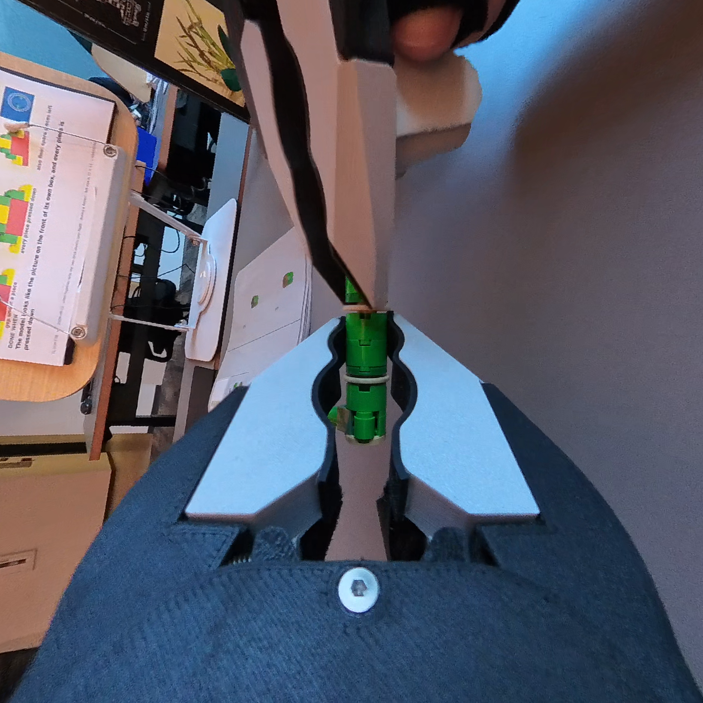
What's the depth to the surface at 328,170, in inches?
3.8 inches
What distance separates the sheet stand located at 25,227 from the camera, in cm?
36.3 centimeters
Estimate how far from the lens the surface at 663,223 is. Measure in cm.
10.9 centimeters
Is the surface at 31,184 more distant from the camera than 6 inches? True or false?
true
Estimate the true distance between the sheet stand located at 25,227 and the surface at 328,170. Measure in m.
0.421 meters
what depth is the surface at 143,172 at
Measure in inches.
57.8 inches
